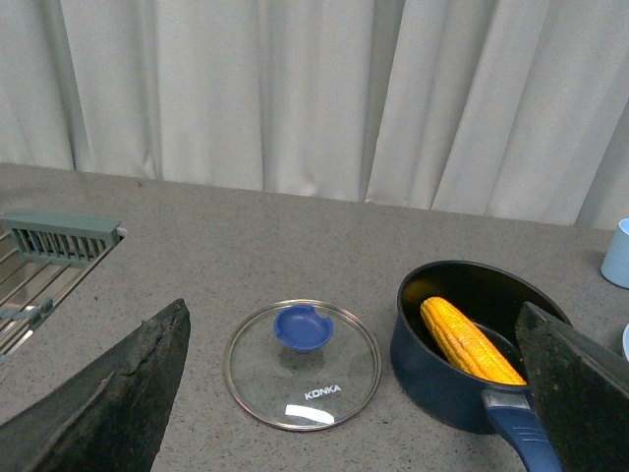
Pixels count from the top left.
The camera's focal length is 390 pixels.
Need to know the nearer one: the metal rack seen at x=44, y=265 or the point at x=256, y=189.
metal rack seen at x=44, y=265
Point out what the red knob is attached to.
The knob is blue, not red; it's on the glass lid.
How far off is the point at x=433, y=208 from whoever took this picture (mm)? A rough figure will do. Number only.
737
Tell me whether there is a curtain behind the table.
Yes, a white curtain hangs behind the table.
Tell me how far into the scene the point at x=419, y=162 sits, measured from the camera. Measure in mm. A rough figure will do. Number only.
697
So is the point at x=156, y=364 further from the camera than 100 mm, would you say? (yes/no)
No
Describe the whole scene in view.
A grey-brown tabletop stands in front of a pleated white curtain, with dark gripper fingers at the lower left and right. Kitchen items are spread over it, including a dark pan holding a yellow corn cob and a round glass lid with a blue knob. A rack with a grey-green end piece is at the left, and light-coloured objects are partly visible at the right edge.
